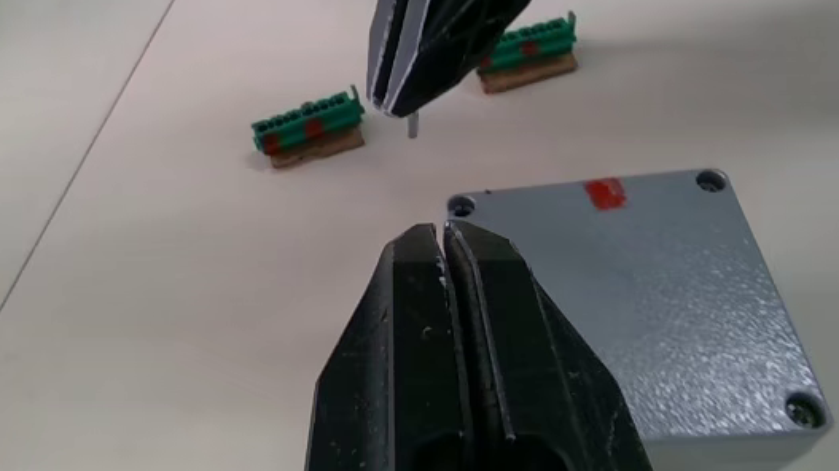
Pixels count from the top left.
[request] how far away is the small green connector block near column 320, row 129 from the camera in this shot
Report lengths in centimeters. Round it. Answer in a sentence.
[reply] Relative to the camera, the small green connector block near column 320, row 129 sits at a depth of 27 centimeters.
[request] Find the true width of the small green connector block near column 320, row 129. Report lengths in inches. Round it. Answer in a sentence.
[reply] A gripper closing on the small green connector block near column 320, row 129 needs an opening of about 1 inch.
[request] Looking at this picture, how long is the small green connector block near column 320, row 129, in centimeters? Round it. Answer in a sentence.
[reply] The true length of the small green connector block near column 320, row 129, not its pixel size, is 5 centimeters.
